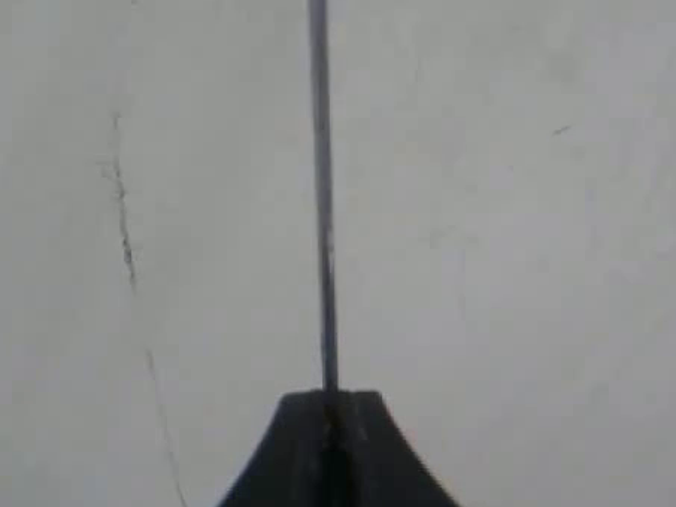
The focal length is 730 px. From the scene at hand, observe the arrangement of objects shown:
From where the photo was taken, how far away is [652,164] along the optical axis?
0.654 ft

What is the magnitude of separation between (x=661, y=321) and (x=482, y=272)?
2.04 inches

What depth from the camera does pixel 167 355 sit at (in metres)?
0.271

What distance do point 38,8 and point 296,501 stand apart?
20.0cm

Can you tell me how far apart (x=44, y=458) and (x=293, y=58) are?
207 millimetres

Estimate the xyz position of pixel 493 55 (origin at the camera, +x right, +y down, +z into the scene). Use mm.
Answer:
(42, -53, 199)

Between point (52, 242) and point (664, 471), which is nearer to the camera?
point (664, 471)

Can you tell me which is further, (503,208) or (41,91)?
(41,91)

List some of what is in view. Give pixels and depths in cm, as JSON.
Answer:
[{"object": "skewer", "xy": [320, 151], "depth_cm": 22.3}]

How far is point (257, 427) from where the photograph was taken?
27.3cm

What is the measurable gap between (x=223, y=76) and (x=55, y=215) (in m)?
0.085

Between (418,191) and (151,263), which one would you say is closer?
(418,191)

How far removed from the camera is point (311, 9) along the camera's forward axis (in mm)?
207

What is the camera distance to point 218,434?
280mm

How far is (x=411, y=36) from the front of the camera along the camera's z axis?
203mm

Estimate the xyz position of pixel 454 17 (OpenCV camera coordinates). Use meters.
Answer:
(0.031, -0.063, 0.198)

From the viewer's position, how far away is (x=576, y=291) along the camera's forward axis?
219mm

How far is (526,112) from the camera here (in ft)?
0.666
